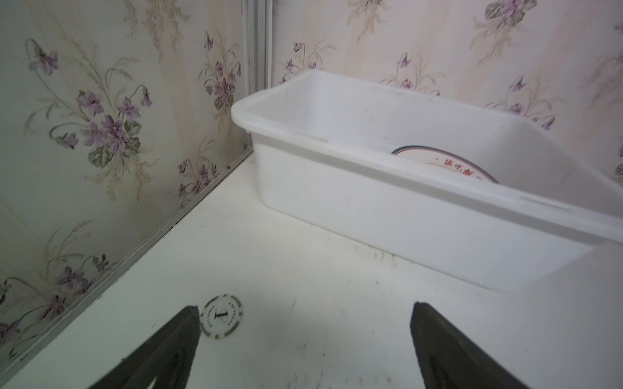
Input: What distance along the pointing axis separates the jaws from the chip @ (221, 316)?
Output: 85 mm.
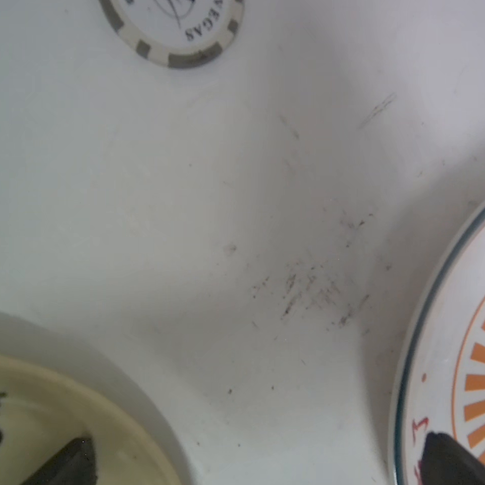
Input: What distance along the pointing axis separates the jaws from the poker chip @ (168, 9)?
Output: 55 mm.
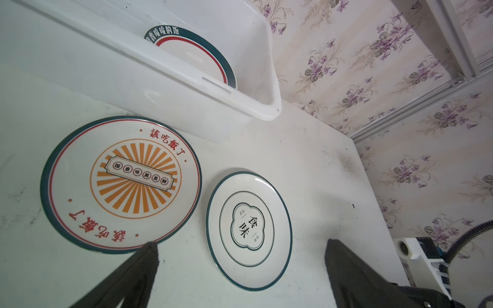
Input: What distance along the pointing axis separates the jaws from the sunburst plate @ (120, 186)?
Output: 124 mm.
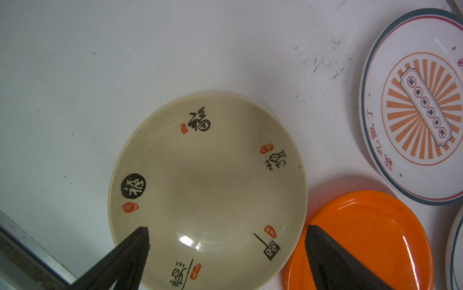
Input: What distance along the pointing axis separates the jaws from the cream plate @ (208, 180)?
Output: 51 mm.
